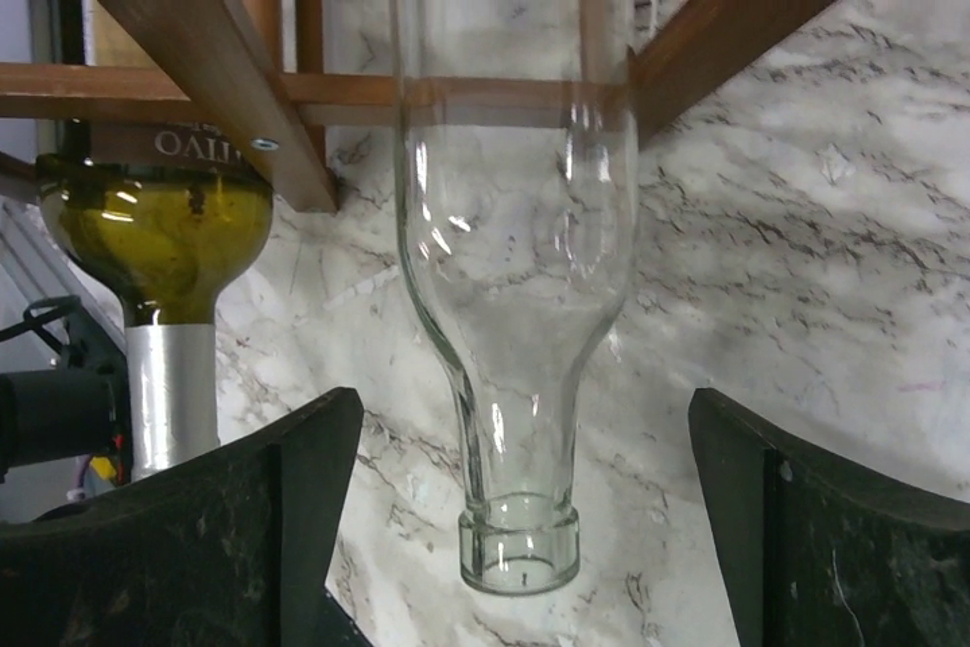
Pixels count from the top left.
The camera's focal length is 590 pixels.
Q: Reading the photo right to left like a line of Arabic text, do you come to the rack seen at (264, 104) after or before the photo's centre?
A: after
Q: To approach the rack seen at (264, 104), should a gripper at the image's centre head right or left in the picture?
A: left
